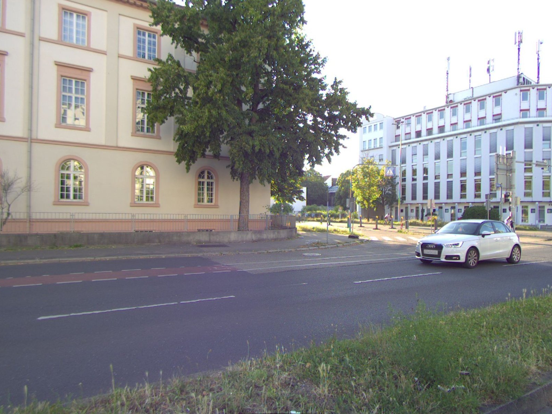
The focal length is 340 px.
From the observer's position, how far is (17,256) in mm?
11092

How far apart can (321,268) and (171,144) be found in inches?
549

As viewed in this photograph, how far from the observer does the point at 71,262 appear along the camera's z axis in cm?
1067

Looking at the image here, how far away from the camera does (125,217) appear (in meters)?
18.8

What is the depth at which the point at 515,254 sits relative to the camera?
37.3 feet

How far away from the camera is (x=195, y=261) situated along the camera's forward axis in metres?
11.1

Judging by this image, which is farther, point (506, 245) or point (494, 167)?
point (494, 167)

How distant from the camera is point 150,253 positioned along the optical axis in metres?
12.7

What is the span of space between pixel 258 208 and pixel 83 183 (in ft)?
33.4

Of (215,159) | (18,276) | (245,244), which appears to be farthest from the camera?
(215,159)

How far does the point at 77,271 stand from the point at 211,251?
5614mm

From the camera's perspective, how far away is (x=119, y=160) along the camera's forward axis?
1875 centimetres

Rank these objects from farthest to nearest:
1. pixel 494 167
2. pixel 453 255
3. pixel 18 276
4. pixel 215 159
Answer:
pixel 494 167 > pixel 215 159 > pixel 453 255 > pixel 18 276

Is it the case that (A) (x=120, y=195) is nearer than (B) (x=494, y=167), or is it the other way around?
(A) (x=120, y=195)

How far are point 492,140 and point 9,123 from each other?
205 feet

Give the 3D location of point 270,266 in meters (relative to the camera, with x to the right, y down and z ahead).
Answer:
(-0.15, 1.65, 9.72)

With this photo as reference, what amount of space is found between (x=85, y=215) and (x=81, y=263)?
347 inches

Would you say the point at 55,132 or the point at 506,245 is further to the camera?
the point at 55,132

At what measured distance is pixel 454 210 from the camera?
60.4m

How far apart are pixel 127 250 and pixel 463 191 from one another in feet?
220

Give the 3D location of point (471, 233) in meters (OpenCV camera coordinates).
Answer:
(6.04, 0.79, 10.35)

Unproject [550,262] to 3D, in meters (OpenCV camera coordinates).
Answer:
(8.70, 1.70, 10.59)

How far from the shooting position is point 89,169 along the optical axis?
1807cm
